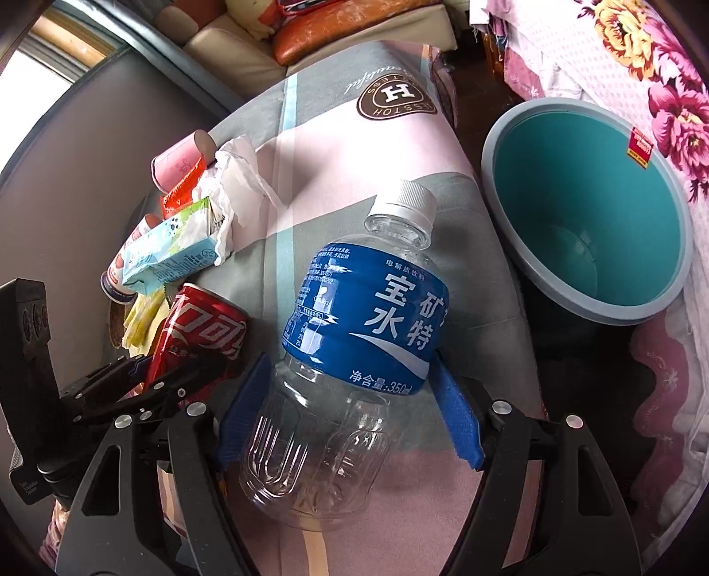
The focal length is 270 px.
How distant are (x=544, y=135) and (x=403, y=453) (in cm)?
33.5

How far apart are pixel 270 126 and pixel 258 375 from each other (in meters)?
0.291

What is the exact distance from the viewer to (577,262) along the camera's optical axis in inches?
12.81

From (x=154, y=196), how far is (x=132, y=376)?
45.9cm

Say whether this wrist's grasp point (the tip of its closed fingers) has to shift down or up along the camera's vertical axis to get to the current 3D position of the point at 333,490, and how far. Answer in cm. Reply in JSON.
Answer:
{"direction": "down", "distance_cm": 8.2}

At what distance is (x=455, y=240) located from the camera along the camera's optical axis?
0.143 metres

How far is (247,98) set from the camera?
30.48 inches

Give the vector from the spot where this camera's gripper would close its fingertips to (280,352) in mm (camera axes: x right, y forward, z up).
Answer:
(-47, 44, -8)

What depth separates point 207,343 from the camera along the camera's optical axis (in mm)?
157

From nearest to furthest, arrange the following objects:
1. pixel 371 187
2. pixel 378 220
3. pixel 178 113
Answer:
pixel 378 220
pixel 371 187
pixel 178 113

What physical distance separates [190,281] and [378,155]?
21.8cm

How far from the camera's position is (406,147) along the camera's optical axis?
0.175m

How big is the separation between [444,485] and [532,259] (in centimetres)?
15.7

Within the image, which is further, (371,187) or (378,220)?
(371,187)

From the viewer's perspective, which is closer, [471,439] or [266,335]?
[471,439]

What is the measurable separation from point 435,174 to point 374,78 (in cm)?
15.7

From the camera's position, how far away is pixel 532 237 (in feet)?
1.176

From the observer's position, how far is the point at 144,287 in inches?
8.88

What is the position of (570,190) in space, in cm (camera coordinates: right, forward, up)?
(30.8, 27.1, 13.3)

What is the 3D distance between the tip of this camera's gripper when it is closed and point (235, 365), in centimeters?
10.0

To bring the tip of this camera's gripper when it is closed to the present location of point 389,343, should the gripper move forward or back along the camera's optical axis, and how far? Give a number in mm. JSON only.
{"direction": "back", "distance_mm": 38}

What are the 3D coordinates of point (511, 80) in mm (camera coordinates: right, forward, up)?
(379, 415, 481)

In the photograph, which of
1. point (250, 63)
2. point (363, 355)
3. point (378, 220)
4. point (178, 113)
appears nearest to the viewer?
point (363, 355)

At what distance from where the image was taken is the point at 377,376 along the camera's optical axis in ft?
0.294

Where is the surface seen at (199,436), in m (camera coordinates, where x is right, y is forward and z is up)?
(-0.044, 0.062, -0.044)

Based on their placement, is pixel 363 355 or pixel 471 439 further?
pixel 363 355

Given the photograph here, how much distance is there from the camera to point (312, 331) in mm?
94
